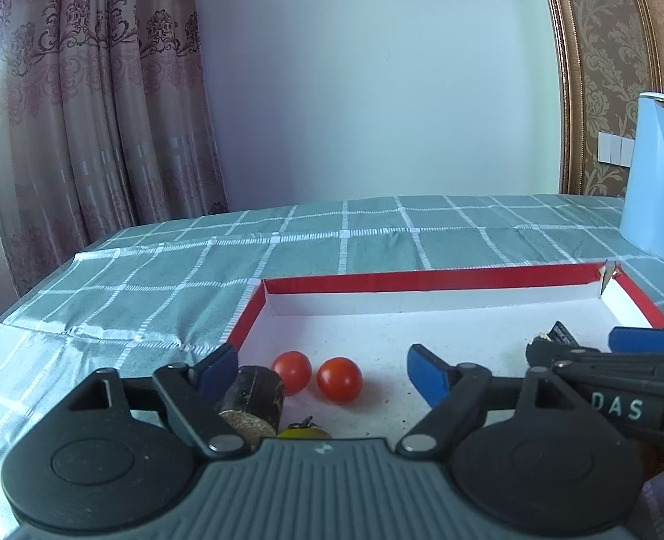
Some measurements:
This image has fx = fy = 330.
- From where this photo was taken, how far away is pixel (256, 293)? Round it.
- Its depth is about 10 in.
- Pixel (250, 198) is how far from the camera? Round it.
- Roughly 49 in from the viewpoint.
- Find the depth of pixel (249, 151). Round it.
- Roughly 45 in.
- Pixel (296, 188) or pixel (526, 182), farther from camera?
- Pixel (296, 188) is the farther one.
- Which is closer to where the photo was taken from, pixel (331, 487) or pixel (326, 136)?
- I'd say pixel (331, 487).
- Pixel (256, 293) to pixel (526, 182), how far? Round it.
- roughly 39 in
